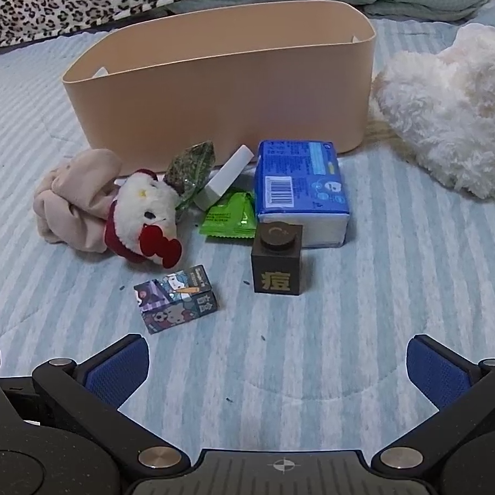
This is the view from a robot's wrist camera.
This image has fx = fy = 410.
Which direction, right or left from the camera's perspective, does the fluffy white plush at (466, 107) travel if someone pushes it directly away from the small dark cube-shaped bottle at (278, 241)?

right

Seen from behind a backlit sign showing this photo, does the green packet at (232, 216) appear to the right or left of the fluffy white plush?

right

